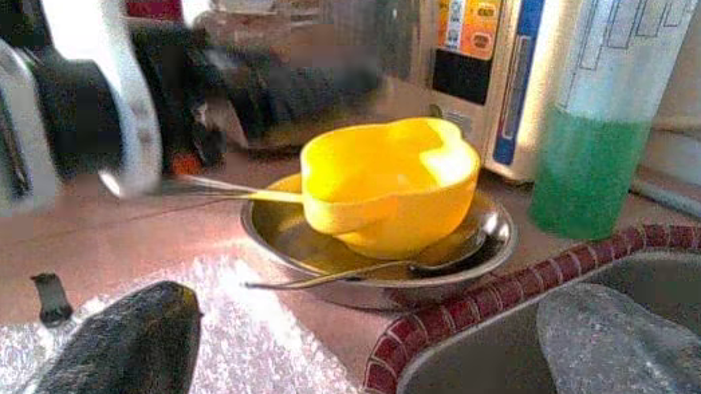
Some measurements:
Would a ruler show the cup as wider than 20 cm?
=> No.
